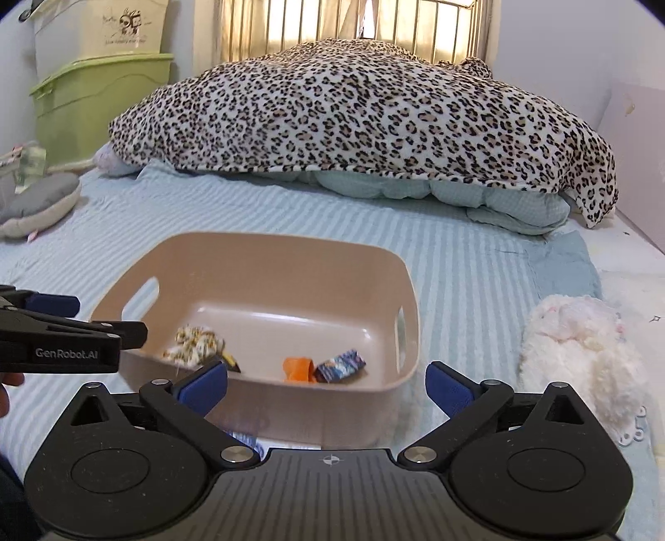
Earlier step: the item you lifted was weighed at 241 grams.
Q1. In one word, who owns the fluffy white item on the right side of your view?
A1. Unknown

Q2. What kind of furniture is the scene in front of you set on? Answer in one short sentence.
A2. The scene is set on a bed.

Q3. Compute the depth of the basket at 271,266 in camera coordinates. Measure in millimeters. Roughly is fine. Just the number.
A3. 375

Q4. Need depth of point 164,81 from the camera. Measure in millimeters. Roughly is fine. Just the number.
A4. 1111

Q5. Of point 429,158 and point 327,241, is the latter farther from the camera? (Y/N)
A5. N.

Q6. quick q: the white fluffy plush toy at 577,357 under 500 mm from the cam? (Y/N)
A6. Y.

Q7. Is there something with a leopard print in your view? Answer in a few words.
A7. Yes, there is.

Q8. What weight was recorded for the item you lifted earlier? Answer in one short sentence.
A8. The item was recorded at 241 grams.

